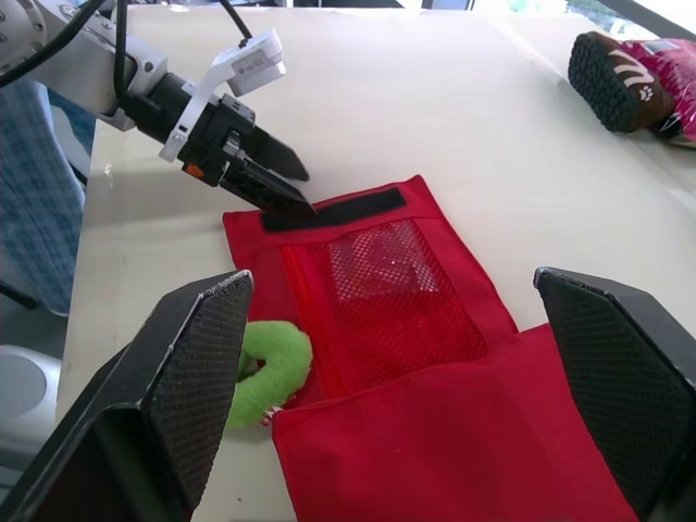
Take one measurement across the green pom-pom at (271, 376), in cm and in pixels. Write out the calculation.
Physical size ≈ 5.8 cm
Opposite edges: (264, 415), (282, 322)
Apparent size = √((282 - 264)² + (415 - 322)²) = 95 px
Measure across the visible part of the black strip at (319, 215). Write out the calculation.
Physical size ≈ 12.2 cm
Opposite edges: (264, 226), (403, 199)
Apparent size = √((403 - 264)² + (226 - 199)²) = 142 px
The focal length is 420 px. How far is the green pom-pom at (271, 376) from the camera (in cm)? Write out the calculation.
Depth = focal length × physical size / apparent size = 420 × 5.8 / 95 = 25.6 cm
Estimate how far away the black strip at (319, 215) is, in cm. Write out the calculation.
Depth = focal length × physical size / apparent size = 420 × 12.2 / 142 = 36.1 cm
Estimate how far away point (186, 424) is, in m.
0.07
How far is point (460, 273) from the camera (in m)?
0.32
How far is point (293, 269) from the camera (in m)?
0.31
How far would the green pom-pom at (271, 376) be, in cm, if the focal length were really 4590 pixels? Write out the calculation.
Depth = focal length × physical size / apparent size = 4590 × 5.8 / 95 = 280.2 cm
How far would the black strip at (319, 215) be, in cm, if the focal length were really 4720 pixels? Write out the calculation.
Depth = focal length × physical size / apparent size = 4720 × 12.2 / 142 = 405.5 cm
